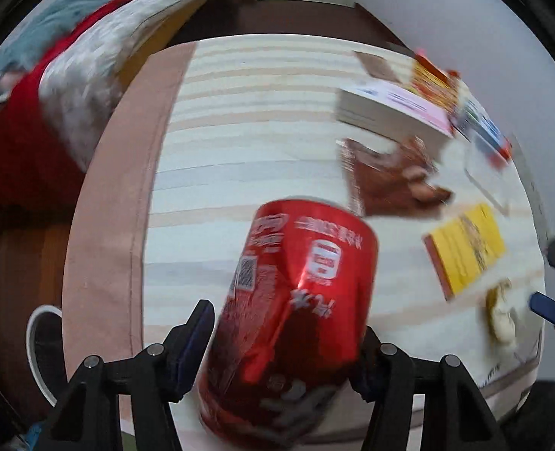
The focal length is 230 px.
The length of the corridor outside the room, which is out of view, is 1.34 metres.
Depth comparison between the striped cream worktop at 231,145 and the red foil-wrapped cylindrical snack can at 292,319: which is farther?
Answer: striped cream worktop
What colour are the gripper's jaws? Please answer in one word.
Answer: Black
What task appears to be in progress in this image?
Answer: The gripper appears to be grasping or moving an item at the table.
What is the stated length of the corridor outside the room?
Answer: The stated length of the corridor is 1.34 metres.
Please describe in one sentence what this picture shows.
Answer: The picture shows a shiny, rounded red object between the black jaws of a gripper above a striped surface, on which several small packets and boxes are scattered.
